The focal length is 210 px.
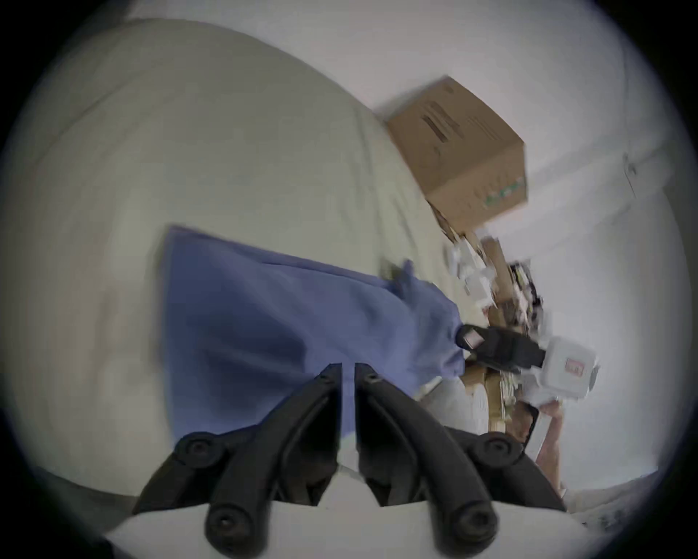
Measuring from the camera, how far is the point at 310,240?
206 mm

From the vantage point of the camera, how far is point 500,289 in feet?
4.556

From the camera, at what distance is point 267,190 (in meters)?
0.187

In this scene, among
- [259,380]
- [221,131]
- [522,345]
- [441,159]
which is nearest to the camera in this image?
[259,380]

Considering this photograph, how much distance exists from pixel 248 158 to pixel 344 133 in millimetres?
331

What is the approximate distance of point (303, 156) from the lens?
25.5cm

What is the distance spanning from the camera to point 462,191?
2.435 ft

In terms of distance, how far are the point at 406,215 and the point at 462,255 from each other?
46.9 cm

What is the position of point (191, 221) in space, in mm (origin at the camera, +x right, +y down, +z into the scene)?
(-119, -44, 122)

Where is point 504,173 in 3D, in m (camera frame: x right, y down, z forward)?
(0.650, -0.446, 0.629)

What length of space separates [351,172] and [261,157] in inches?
7.30

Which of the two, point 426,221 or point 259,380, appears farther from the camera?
point 426,221

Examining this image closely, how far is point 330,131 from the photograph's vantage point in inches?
14.20

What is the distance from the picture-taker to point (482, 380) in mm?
840

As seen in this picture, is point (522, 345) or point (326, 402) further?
point (522, 345)

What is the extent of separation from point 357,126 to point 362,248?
0.507 meters

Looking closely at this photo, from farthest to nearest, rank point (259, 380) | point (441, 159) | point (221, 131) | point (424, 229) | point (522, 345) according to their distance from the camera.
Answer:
point (441, 159) > point (424, 229) > point (522, 345) > point (221, 131) > point (259, 380)

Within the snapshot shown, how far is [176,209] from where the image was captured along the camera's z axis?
4.50 inches

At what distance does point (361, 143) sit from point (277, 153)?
34.6cm

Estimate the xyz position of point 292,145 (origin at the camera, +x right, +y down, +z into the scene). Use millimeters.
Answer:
(-80, -193, 247)

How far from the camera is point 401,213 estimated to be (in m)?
0.447

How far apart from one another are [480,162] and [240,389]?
3.013 feet

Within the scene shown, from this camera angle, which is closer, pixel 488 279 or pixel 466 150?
pixel 466 150
